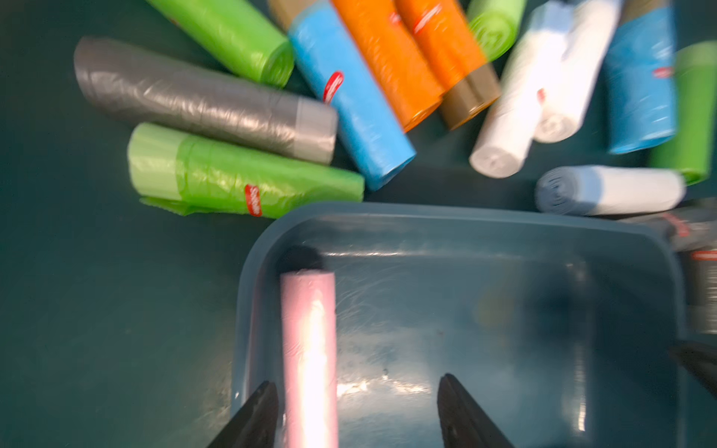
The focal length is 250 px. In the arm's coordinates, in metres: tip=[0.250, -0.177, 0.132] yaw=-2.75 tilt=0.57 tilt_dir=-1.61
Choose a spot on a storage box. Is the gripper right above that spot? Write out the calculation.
Storage box: pixel (427, 211)
Spot straight below the gripper: (324, 323)
Offset right in the image ≈ 0.061 m
Offset up in the image ≈ 0.069 m
Image right, in the arm's axes = (cos(yaw), sin(yaw)) = (cos(-2.75), sin(-2.75)) = (-0.924, -0.382)
Image up, in the arm's axes = (-sin(yaw), cos(yaw)) = (0.382, -0.924)
Move = offset right * image right + offset up * image up = 0.061 * (-0.924, -0.382) + 0.069 * (0.382, -0.924) = (-0.030, -0.087) m
Goal = tip + move = (0.250, -0.177) + (-0.030, -0.087) = (0.220, -0.264) m
Distance to move = sqrt((-0.030)^2 + (-0.087)^2) = 0.092 m
Lined up (within 0.02 m)? 0.092 >= 0.02, so no
